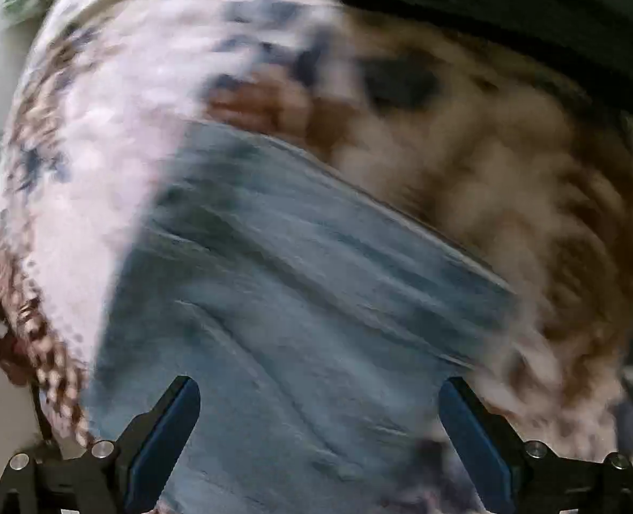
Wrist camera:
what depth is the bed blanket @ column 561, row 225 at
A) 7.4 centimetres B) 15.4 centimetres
B
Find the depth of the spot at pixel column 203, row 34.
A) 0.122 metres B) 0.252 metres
B
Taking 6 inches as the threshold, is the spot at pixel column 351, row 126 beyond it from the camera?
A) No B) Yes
B
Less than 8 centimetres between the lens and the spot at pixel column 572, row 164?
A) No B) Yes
A
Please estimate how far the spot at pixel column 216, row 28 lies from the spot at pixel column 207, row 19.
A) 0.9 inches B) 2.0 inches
A
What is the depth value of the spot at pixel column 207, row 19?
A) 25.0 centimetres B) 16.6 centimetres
A
